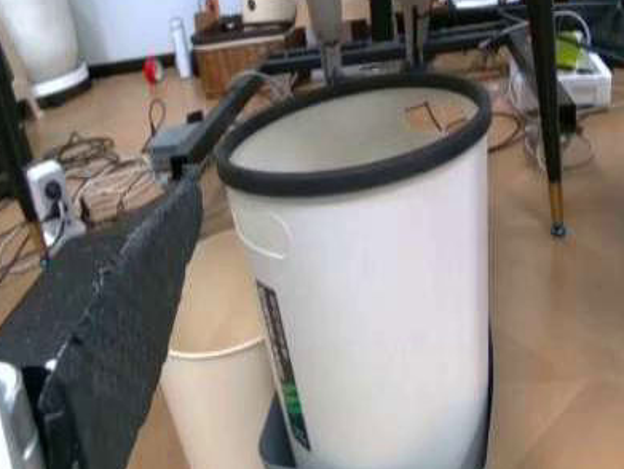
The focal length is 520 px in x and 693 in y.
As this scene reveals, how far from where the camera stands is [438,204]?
1.131 ft

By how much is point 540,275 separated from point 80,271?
3.247ft

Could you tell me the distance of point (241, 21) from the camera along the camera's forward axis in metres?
2.20

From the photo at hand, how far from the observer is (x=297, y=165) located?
0.52m

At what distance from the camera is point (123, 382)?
8.6cm

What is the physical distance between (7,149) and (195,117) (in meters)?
0.67

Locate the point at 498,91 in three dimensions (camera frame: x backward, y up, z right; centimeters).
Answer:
(-170.3, 37.1, 64.9)

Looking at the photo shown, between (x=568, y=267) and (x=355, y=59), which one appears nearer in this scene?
(x=568, y=267)

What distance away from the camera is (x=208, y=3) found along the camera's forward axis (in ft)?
8.19

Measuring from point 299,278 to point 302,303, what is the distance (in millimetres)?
16

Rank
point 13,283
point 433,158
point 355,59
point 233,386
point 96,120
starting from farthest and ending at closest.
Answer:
point 96,120 → point 355,59 → point 13,283 → point 233,386 → point 433,158

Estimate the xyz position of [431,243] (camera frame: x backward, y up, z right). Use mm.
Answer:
(-352, -4, 84)

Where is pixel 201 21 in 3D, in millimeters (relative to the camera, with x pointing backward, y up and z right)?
(-2466, 763, -515)

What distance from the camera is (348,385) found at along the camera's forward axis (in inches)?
15.51

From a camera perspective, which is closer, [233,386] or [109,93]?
[233,386]

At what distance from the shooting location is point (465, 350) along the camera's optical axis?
1.330 ft

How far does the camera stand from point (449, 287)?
37.3 cm

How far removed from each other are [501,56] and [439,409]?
67.21 inches

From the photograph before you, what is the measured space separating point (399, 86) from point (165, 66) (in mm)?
2608

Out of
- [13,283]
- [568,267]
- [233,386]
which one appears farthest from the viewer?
[13,283]

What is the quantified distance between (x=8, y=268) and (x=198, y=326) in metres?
0.90

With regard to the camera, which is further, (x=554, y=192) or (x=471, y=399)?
(x=554, y=192)

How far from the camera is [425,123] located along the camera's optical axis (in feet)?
1.63
